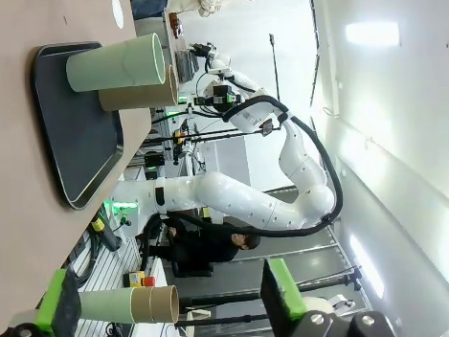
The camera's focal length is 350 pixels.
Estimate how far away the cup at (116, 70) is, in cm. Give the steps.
True size ≈ 7.2 cm
Endpoints: (110, 45), (120, 87)
Size in the image = √((120 - 110)² + (87 - 45)²) = 43 px
Distance from the camera = focal length · true size / size in the image = 350 · 7.2 / 43 = 58.6 cm
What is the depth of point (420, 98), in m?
2.244
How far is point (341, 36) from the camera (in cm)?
340.4
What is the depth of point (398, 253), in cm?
278.4
